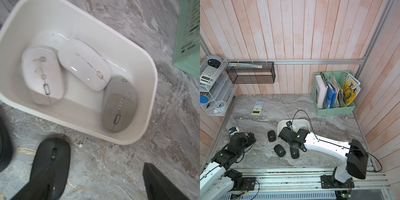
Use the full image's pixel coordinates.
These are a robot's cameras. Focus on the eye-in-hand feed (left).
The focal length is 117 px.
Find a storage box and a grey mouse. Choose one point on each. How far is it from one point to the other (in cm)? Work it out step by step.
Storage box: at (148, 101), depth ≈ 22.1 cm
Grey mouse: at (118, 106), depth ≈ 22.4 cm
Gap in the image plane ≈ 5.8 cm
Depth gap = 22.4 − 22.1 = 0.3 cm
Distance = √(gap in the image plane² + depth gap²) = √(5.8² + 0.3²) = 5.8 cm
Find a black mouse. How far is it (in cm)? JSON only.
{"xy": [52, 153], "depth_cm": 19.1}
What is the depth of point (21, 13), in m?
0.165
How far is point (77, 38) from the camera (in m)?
0.243
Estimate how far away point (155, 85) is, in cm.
22.0
